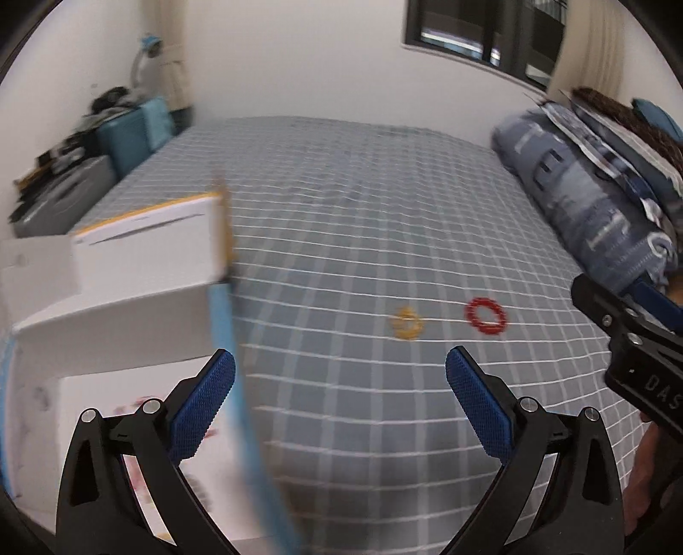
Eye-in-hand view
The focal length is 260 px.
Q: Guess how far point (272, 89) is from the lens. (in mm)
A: Its depth is about 878 mm.
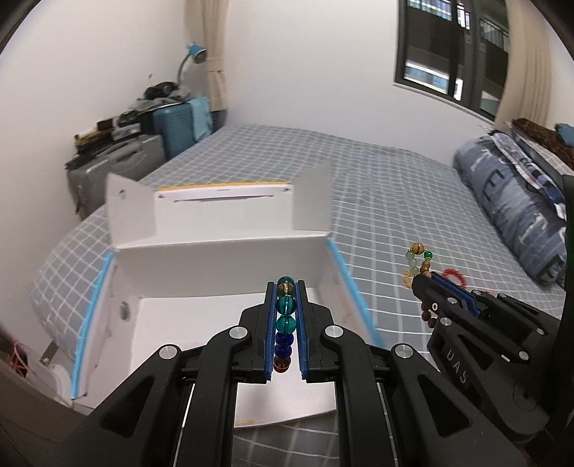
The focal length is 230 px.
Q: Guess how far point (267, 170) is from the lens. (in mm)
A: Its depth is about 851 mm.
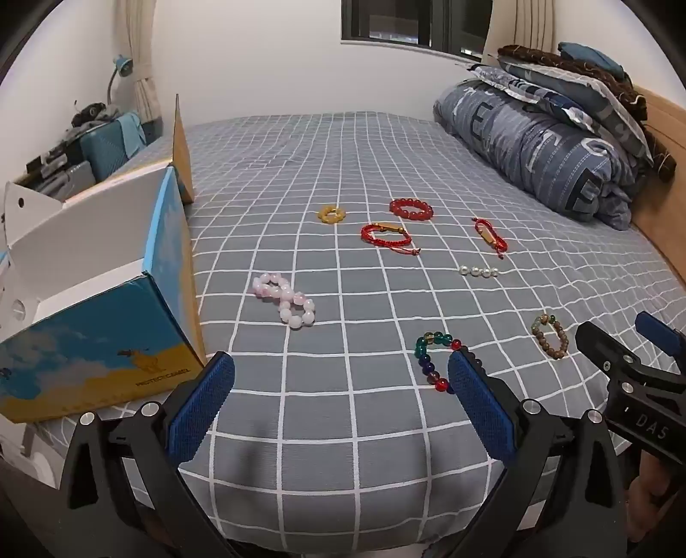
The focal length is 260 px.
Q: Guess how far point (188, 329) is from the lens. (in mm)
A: Its depth is about 170 mm.
